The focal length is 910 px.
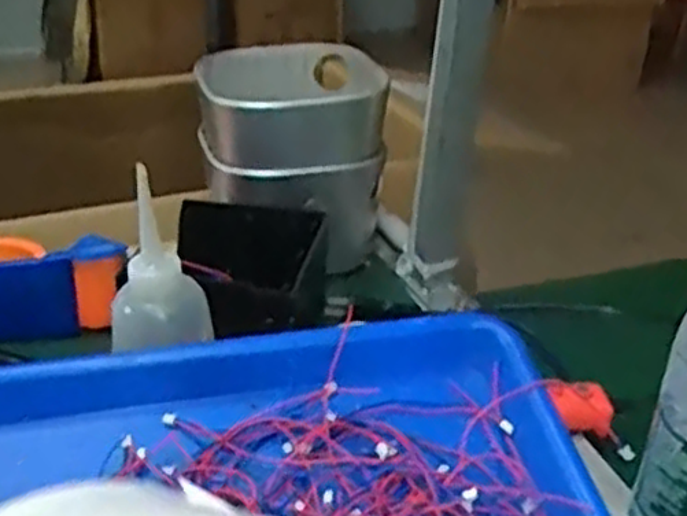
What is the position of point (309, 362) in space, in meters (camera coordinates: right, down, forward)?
(-0.019, 0.059, 0.515)

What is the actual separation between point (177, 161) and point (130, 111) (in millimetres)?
100

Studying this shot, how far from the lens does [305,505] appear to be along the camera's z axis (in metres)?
0.46

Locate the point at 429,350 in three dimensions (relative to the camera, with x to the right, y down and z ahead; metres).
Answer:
(0.050, 0.054, 0.530)

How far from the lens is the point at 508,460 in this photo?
1.598 ft

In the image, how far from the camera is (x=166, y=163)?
1211 mm

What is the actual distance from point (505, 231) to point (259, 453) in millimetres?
1646

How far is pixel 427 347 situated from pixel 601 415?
0.12 meters

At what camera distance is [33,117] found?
1.08 meters

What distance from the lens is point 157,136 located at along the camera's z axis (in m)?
1.19

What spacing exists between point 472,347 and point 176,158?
767 millimetres

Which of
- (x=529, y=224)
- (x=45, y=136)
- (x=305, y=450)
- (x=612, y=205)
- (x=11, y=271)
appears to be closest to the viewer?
(x=305, y=450)

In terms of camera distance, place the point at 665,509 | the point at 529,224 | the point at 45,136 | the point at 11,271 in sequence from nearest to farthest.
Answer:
1. the point at 665,509
2. the point at 11,271
3. the point at 45,136
4. the point at 529,224

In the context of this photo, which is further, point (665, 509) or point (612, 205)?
point (612, 205)

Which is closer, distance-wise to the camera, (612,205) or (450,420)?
(450,420)

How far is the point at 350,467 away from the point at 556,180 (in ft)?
6.24

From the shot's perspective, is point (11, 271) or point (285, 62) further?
point (285, 62)

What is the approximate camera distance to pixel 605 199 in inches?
96.08

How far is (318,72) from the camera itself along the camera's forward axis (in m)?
0.77

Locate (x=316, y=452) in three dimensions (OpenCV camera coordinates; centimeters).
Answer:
(-1.4, 10.2, 48.1)

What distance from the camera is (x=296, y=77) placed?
0.77 meters

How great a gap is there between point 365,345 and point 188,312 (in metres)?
0.10

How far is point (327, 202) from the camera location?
0.70m
